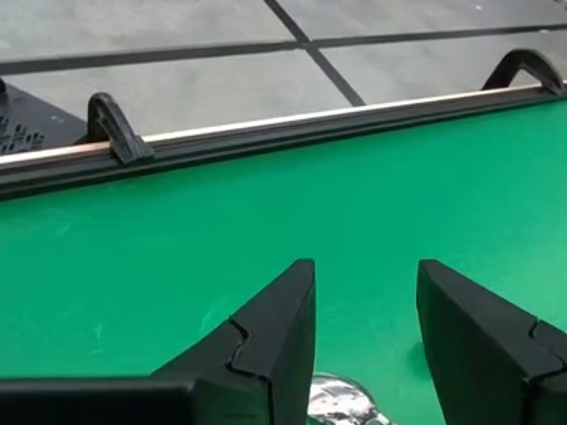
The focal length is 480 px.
**Question:** How much distance separates the camera from point x=115, y=85, in centimeters? Answer in JSON.
**Answer:** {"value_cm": 169}

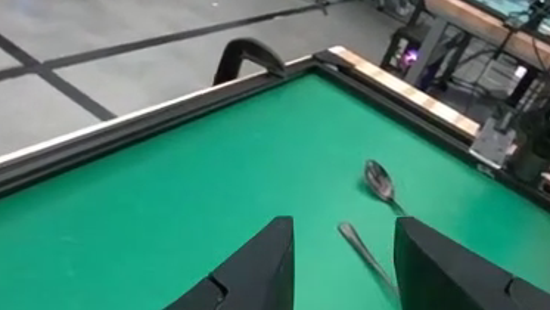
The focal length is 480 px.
**Question:** How much distance separates the camera from point x=192, y=27, in centimeters? Answer in JSON.
**Answer:** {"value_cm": 285}

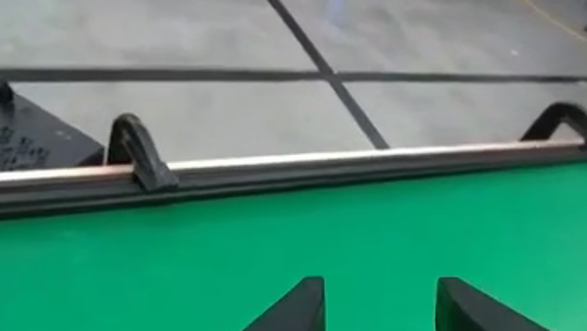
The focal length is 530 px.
**Question:** How much distance separates the camera from point x=154, y=43, in centimeters? Answer in JSON.
**Answer:** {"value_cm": 205}

